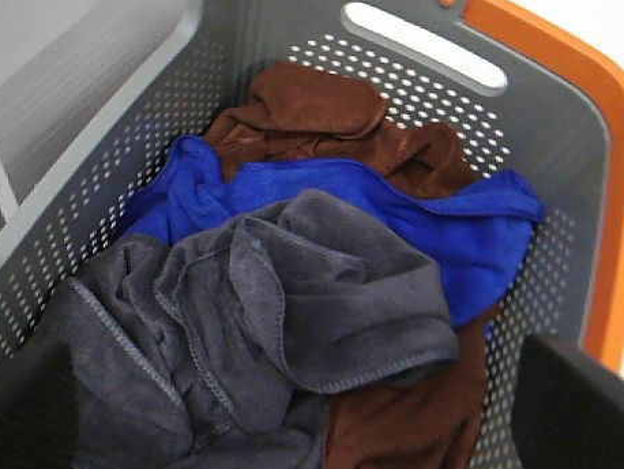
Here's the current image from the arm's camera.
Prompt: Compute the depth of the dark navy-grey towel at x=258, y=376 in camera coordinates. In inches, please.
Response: 14.9 inches

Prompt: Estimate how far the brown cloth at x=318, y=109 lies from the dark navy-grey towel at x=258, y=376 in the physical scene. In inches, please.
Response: 7.7 inches

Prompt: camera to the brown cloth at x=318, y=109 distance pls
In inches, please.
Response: 18.6 inches

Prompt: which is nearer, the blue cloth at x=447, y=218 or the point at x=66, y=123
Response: the blue cloth at x=447, y=218

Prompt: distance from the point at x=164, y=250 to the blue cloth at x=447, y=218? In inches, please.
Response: 7.3 inches

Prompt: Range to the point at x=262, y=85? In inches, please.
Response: 18.8 inches

